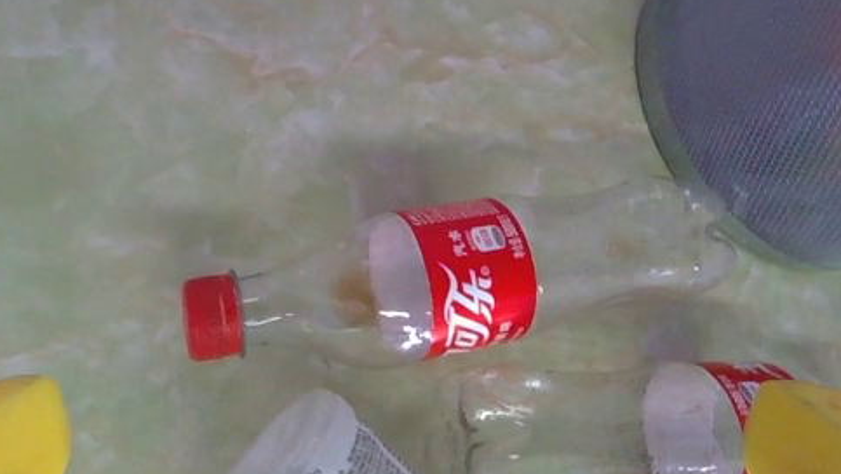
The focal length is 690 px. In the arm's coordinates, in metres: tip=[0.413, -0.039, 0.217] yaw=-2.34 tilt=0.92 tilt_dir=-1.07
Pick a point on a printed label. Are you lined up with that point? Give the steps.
Printed label: pixel (476, 251)
Where the gripper would land, going straight down: (226, 393)
Error right in the image: about 0.080 m
Error up in the image: about 0.051 m
Image right, in the arm's axes = (cos(yaw), sin(yaw)) = (cos(-2.34), sin(-2.34)) = (-0.696, -0.718)
Image up, in the arm's axes = (-sin(yaw), cos(yaw)) = (0.718, -0.696)
Move = error right * image right + error up * image up = 0.080 * (-0.696, -0.718) + 0.051 * (0.718, -0.696) = (-0.019, -0.093) m
Target = tip + move = (0.413, -0.039) + (-0.019, -0.093) = (0.394, -0.132) m
Length of the move = sqrt((-0.019)^2 + (-0.093)^2) = 0.095 m
Lined up (within 0.02 m)? 0.095 >= 0.02, so no
